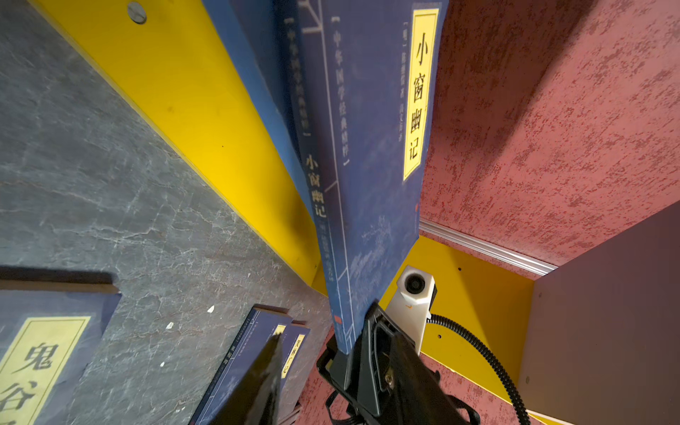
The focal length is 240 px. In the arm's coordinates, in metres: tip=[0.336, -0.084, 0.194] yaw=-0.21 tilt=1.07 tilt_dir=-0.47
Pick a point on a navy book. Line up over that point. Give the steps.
Navy book: at (368, 146)
Where the gripper would land: (96, 201)
Error right in the image ≈ 0.067 m
Error up in the image ≈ 0.047 m
Image right, in the arm's axes = (cos(yaw), sin(yaw)) = (cos(-0.21), sin(-0.21)) = (0.978, -0.208)
Image up, in the arm's axes = (-sin(yaw), cos(yaw)) = (0.208, 0.978)
Move = error right × image right + error up × image up = 0.067 × (0.978, -0.208) + 0.047 × (0.208, 0.978) = (0.075, 0.032) m
New position = tip + move = (0.336, -0.084) + (0.075, 0.032) = (0.411, -0.052) m
Distance to move = √(0.075² + 0.032²) = 0.082 m
Lined up to begin with (within 0.02 m)? 0.082 ≥ 0.02, so no
